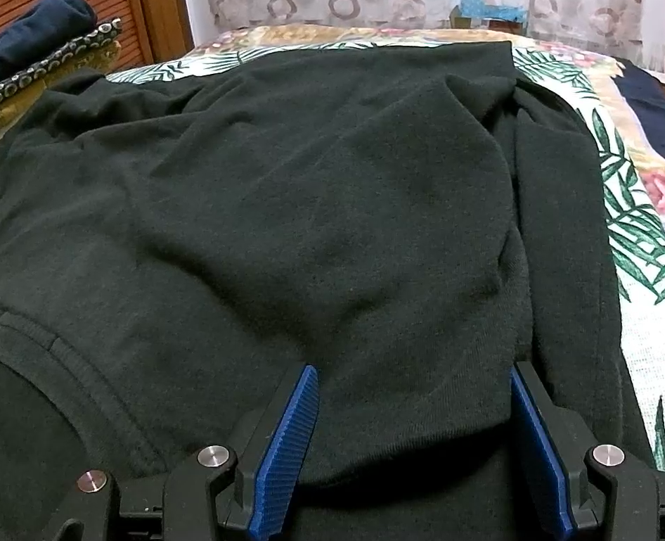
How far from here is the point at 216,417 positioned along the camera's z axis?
0.411 feet

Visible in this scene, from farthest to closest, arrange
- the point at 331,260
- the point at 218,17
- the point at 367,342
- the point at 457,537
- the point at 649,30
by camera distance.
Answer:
1. the point at 218,17
2. the point at 649,30
3. the point at 331,260
4. the point at 367,342
5. the point at 457,537

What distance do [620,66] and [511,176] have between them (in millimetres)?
1330

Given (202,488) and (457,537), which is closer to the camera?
(202,488)

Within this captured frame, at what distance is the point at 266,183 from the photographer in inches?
7.22

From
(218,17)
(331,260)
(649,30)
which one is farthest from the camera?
(218,17)

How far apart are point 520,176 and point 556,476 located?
121 mm

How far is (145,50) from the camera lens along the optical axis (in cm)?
123.0

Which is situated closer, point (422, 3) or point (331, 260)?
point (331, 260)

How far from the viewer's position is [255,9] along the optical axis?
1.921 metres

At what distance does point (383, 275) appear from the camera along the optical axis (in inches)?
5.43

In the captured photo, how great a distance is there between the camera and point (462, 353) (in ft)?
0.373

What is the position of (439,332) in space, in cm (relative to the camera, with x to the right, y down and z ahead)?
(3.0, 1.8, 12.0)

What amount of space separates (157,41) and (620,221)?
61.83 inches

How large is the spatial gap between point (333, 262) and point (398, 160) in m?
0.054

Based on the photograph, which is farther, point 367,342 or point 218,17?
point 218,17

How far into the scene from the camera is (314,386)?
11.5 cm

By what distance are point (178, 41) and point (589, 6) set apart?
1779 millimetres

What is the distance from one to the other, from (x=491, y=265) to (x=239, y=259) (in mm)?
87

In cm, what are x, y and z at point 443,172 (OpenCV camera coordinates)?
(4.2, -3.8, 16.0)

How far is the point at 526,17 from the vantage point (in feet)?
4.882

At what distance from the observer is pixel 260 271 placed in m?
0.150

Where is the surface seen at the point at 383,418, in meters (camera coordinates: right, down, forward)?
(0.012, 0.039, 0.110)
